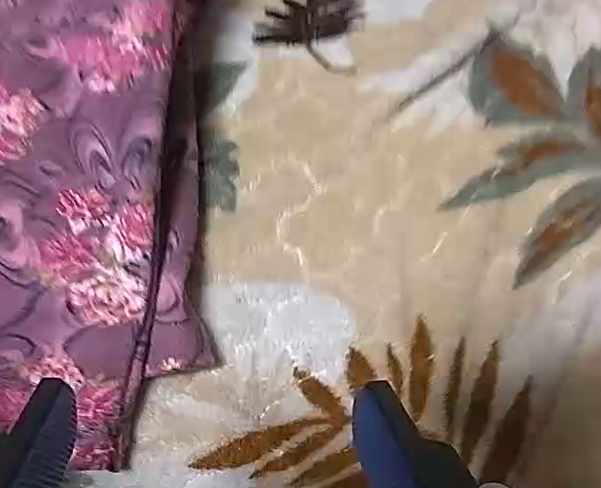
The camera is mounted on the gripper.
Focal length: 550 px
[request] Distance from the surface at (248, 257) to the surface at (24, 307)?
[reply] about 9.3 centimetres
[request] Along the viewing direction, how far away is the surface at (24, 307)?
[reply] about 19.8 centimetres
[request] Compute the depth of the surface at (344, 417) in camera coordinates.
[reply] about 19.6 centimetres
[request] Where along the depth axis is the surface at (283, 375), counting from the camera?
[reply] about 20.2 centimetres
